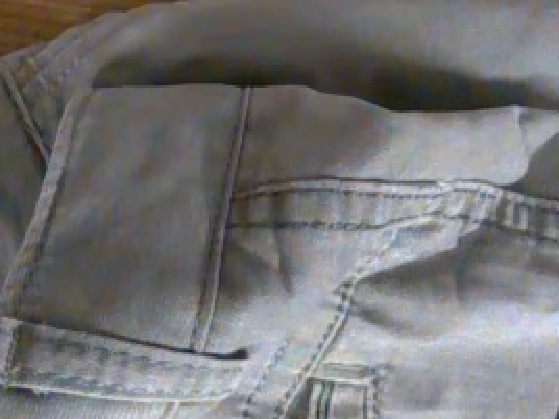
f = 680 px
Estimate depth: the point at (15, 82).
15.1 cm
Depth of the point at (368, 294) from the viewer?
16.1 cm
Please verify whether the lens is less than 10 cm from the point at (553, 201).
no
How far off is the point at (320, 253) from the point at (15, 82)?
7.9 cm
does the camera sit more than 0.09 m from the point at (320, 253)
yes
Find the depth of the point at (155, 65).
16.1 cm
